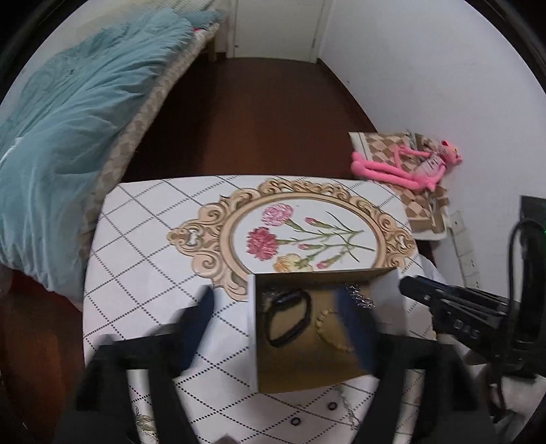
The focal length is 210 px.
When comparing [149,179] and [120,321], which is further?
[149,179]

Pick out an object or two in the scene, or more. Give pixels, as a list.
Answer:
- black band bracelet (288, 318)
- teal quilt (68, 113)

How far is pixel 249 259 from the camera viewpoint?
27.5cm

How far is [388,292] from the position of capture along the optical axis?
0.232m

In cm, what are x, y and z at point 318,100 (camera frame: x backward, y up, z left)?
(-125.9, 93.7, -31.6)

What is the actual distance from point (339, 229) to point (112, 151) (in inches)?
18.70

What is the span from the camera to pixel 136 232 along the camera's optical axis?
0.878ft

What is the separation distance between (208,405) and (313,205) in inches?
12.81

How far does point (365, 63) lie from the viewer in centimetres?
96.6

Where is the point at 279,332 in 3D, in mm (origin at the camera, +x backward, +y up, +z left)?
(-238, -124, -6)

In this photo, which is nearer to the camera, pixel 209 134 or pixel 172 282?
pixel 172 282

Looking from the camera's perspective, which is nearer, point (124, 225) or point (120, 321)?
point (120, 321)

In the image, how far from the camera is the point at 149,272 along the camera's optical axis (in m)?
0.247

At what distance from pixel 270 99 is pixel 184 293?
1.342 m

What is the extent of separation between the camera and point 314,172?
94.3 cm

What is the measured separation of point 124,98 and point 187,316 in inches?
19.49

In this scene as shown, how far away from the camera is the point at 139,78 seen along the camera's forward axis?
0.338 m

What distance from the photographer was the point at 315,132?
108.2 centimetres
